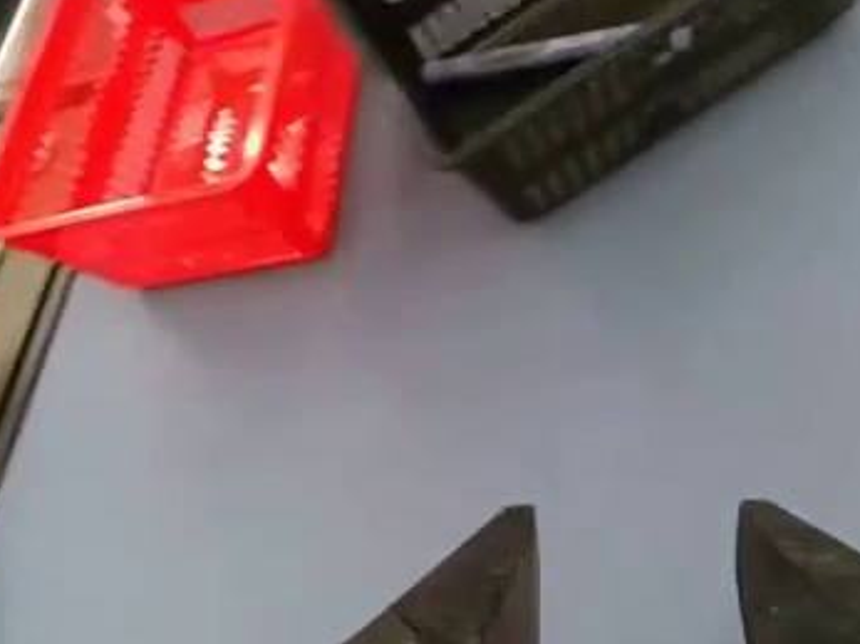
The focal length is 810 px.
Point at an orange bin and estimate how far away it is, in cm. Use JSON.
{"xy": [167, 169], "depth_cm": 33.4}
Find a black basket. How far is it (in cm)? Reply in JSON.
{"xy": [536, 132], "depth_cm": 21.9}
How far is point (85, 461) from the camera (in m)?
0.29
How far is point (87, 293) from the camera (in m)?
0.32
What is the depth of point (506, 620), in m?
0.08
